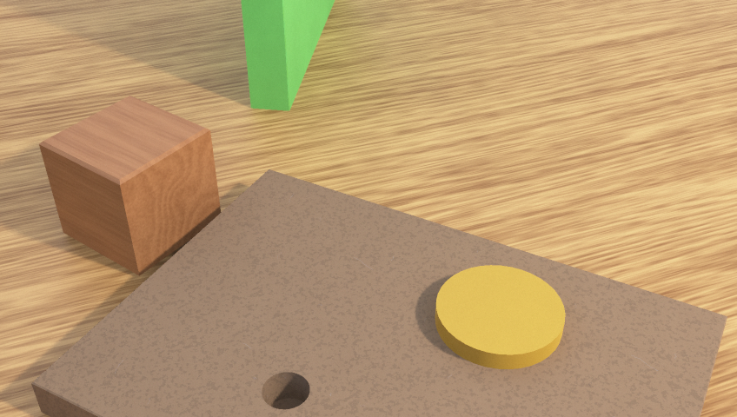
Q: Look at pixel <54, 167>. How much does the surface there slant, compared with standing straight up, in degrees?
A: 0
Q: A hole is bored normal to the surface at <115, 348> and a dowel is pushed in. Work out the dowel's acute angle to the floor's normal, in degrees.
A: 0
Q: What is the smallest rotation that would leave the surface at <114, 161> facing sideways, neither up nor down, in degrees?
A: 90
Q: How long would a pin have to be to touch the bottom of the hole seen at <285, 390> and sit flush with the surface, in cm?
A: 1.4
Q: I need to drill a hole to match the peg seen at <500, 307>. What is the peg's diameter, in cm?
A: 4.7
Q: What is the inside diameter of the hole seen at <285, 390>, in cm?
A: 1.6
